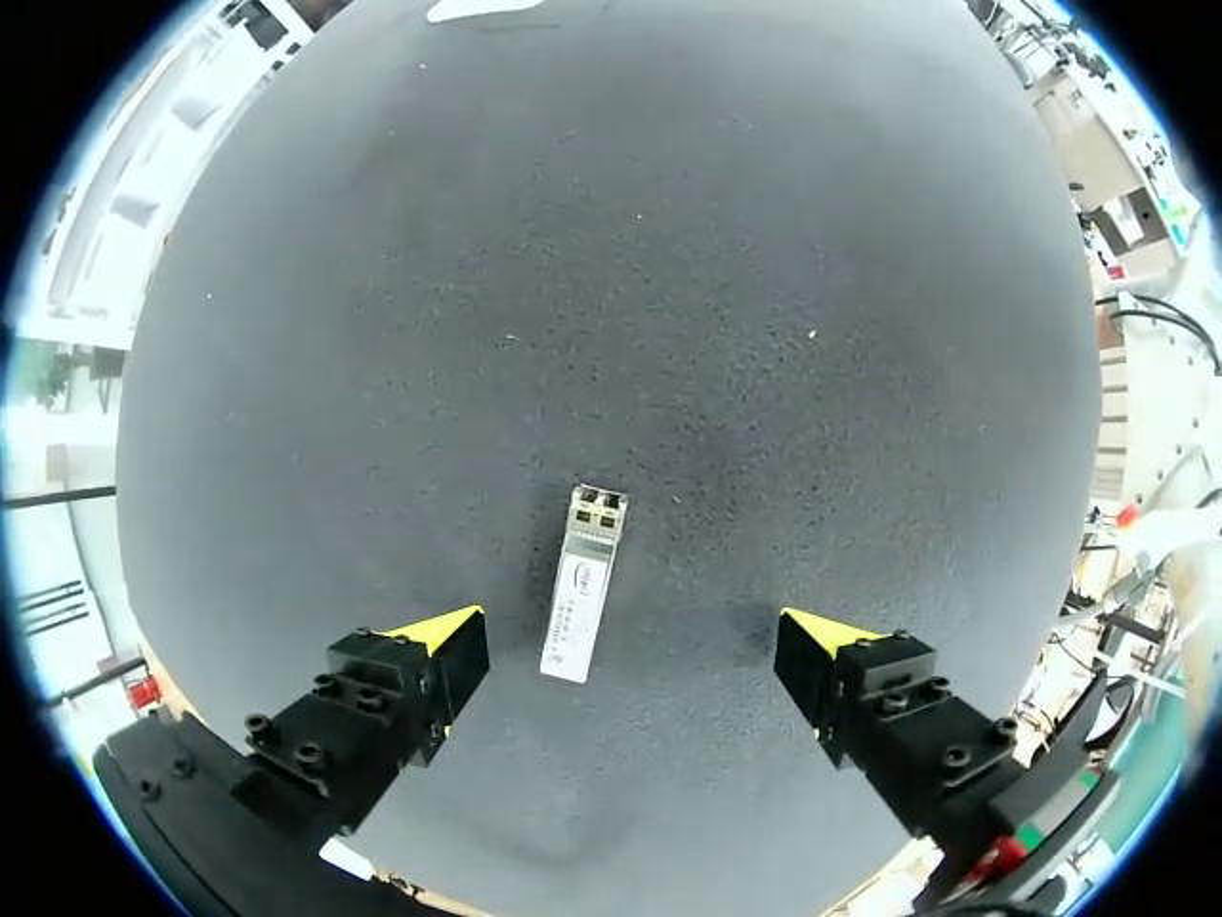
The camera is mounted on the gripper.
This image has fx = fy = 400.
Operator: depth from camera for the dark speckled mat near column 613, row 287
Tell me briefly.
Robot: Approximately 10.8 cm.
Operator: Across, is the optical module near column 581, row 614 bigger than 3 cm?
Robot: no
Operator: Quick one: depth of the optical module near column 581, row 614? Answer in a sentence.
Robot: The depth is 10.4 cm.
